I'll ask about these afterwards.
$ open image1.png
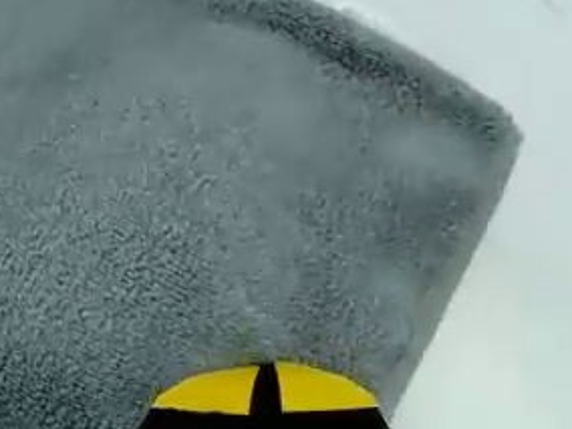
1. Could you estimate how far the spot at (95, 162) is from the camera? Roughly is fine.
It's roughly 12 cm from the lens.
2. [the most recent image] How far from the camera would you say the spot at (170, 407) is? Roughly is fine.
It's 8 cm away.
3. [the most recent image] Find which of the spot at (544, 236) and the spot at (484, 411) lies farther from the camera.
I think the spot at (544, 236).
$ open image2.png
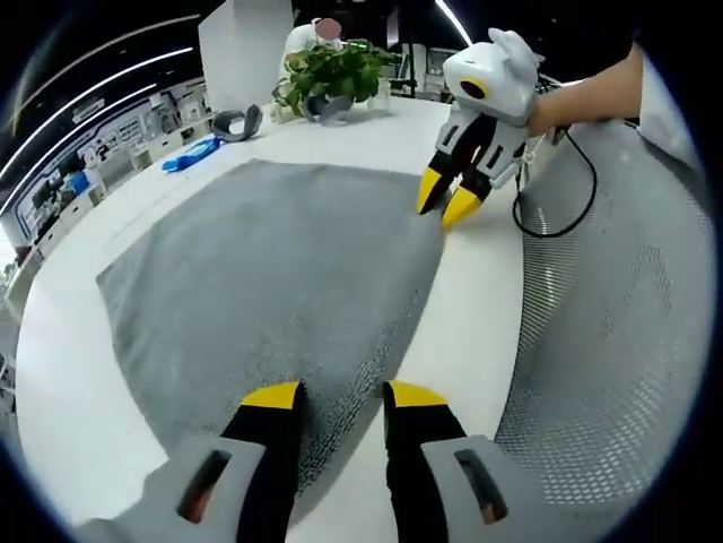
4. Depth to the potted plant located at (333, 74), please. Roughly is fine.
52 cm from the camera.
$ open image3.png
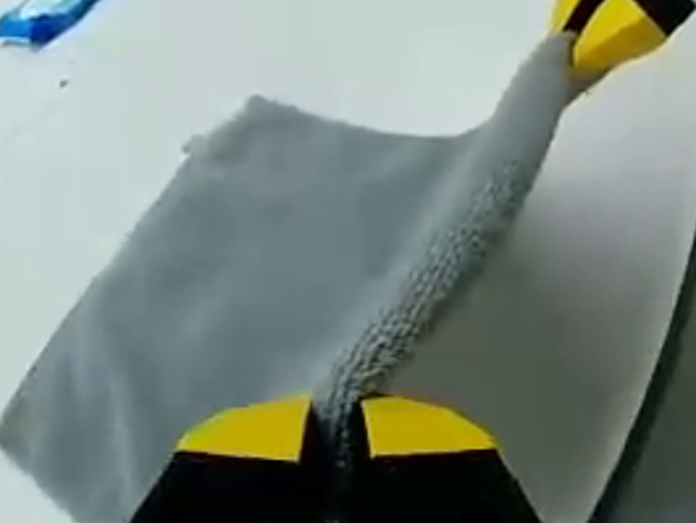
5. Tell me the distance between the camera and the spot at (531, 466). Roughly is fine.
Its depth is about 27 cm.
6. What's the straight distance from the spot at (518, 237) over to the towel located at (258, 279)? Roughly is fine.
I'd say 17 cm.
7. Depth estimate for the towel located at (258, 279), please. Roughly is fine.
It's about 35 cm away.
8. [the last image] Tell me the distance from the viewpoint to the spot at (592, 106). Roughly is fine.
It's about 40 cm away.
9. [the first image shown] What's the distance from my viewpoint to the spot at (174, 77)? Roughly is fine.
Maybe 14 cm.
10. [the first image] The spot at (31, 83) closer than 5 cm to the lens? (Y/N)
N
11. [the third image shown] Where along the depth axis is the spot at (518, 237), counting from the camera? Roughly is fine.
About 35 cm from the camera.
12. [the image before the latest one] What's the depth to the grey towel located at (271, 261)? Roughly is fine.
The depth is 19 cm.
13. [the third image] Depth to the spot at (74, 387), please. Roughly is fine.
Depth: 32 cm.
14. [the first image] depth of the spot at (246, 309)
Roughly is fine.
12 cm or so.
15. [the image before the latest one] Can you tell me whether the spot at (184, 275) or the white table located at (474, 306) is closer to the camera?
The white table located at (474, 306) sits closer.
